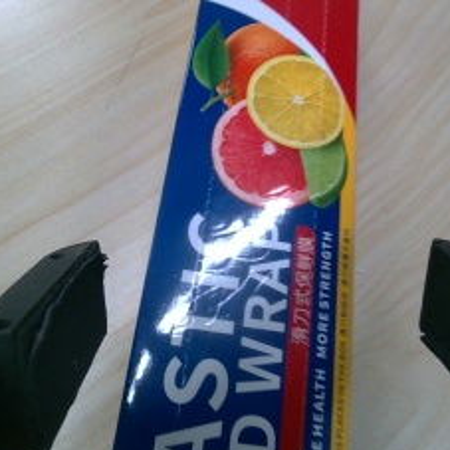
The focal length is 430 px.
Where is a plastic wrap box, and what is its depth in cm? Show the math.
Position in the image: (248, 288)
Edges: (153, 236), (351, 239)
Size in pixels = sqrt((351 - 153)**2 + (239 - 236)**2) = 198 px
True size ~ 5.0 cm
Depth = focal length * true size / size in pixels = 430 * 5.0 / 198 = 10.9 cm
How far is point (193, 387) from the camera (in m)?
0.09
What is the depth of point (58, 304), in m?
0.07
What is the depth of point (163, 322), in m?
0.10
